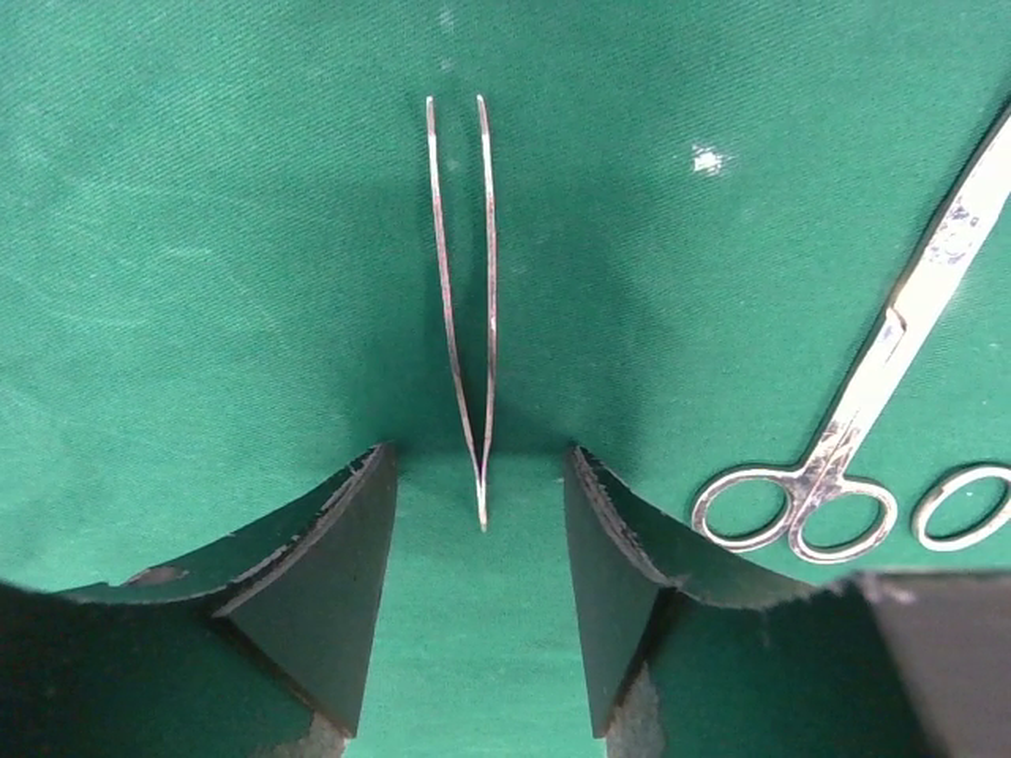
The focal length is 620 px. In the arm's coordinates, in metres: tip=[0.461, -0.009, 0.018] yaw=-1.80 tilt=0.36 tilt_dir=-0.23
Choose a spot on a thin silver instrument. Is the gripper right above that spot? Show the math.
Thin silver instrument: at (479, 457)
Where the gripper would land: (481, 457)
Gap right in the image ≈ 0.000 m
Gap up in the image ≈ 0.000 m
Image right, in the arm's axes = (cos(yaw), sin(yaw)) = (cos(-1.80), sin(-1.80)) = (-0.227, -0.974)
Image up, in the arm's axes = (-sin(yaw), cos(yaw)) = (0.974, -0.227)
Move = gap right × image right + gap up × image up = 0.000 × (-0.227, -0.974) + 0.000 × (0.974, -0.227) = (0.000, 0.000) m
New position = tip + move = (0.461, -0.009) + (0.000, 0.000) = (0.461, -0.009) m
Length of the move = √(0.000² + 0.000²) = 0.000 m
Lined up (within 0.02 m)? 0.000 < 0.02, so yes
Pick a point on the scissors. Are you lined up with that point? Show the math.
Scissors: at (964, 221)
Where the gripper would land: (481, 457)
Gap right in the image ≈ 0.093 m
Gap up in the image ≈ 0.058 m
Image right, in the arm's axes = (cos(yaw), sin(yaw)) = (cos(-1.80), sin(-1.80)) = (-0.227, -0.974)
Image up, in the arm's axes = (-sin(yaw), cos(yaw)) = (0.974, -0.227)
Move = gap right × image right + gap up × image up = 0.093 × (-0.227, -0.974) + 0.058 × (0.974, -0.227) = (0.035, -0.104) m
New position = tip + move = (0.461, -0.009) + (0.035, -0.104) = (0.496, -0.113) m
Length of the move = √(0.035² + (-0.104)²) = 0.110 m
Lined up (within 0.02 m)? 0.110 ≥ 0.02, so no
